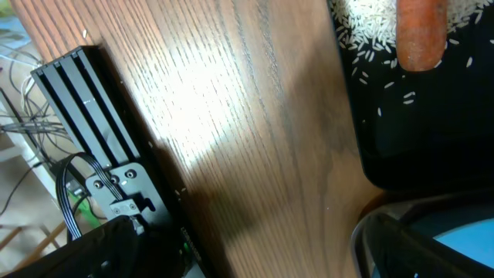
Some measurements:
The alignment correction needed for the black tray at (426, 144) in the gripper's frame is 14.9 centimetres right and 2.2 centimetres down.
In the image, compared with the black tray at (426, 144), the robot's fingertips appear lower.
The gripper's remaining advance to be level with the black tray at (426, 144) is 11.4 centimetres.
